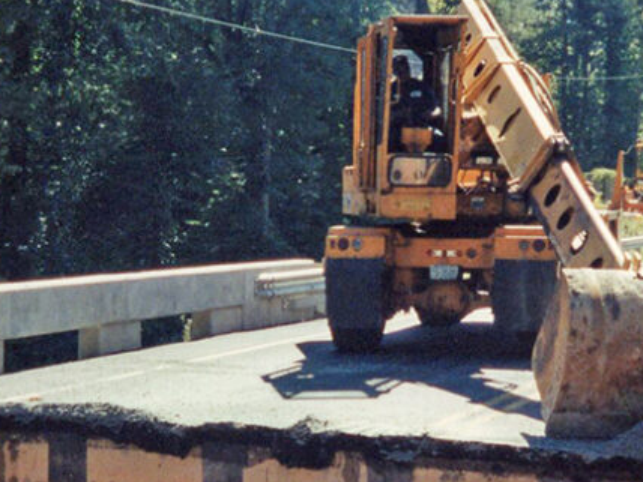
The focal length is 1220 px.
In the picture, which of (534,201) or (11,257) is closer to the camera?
(534,201)

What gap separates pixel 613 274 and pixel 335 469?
7.45 feet

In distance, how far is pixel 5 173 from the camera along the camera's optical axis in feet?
98.4

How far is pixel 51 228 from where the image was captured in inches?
1203

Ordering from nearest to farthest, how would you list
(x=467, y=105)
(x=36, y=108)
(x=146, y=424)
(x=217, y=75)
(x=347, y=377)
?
1. (x=146, y=424)
2. (x=347, y=377)
3. (x=467, y=105)
4. (x=36, y=108)
5. (x=217, y=75)

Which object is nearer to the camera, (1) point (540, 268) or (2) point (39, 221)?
(1) point (540, 268)

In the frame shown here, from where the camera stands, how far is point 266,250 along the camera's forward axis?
36.0 metres

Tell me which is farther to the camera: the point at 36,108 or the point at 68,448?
the point at 36,108

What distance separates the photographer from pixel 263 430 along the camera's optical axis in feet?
25.7

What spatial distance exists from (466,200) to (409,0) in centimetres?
3842

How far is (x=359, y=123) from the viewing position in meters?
13.2

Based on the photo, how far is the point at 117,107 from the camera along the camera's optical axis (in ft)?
111

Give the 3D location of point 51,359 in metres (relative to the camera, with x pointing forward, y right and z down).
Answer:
(26.59, -5.86, 2.59)

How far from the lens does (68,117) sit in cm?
3099

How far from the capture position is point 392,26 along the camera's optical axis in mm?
12788

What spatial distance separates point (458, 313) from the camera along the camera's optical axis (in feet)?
43.3

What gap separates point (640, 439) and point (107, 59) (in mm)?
27230

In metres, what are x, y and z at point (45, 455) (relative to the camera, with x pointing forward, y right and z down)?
(8.21, -1.85, 1.45)

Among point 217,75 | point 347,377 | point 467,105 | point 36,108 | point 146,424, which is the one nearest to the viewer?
point 146,424

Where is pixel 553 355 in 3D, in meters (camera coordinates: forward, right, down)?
(8.04, 1.55, 0.76)

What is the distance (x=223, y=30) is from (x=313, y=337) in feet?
81.0

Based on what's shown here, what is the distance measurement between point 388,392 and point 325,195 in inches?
1173

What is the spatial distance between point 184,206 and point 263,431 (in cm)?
2838
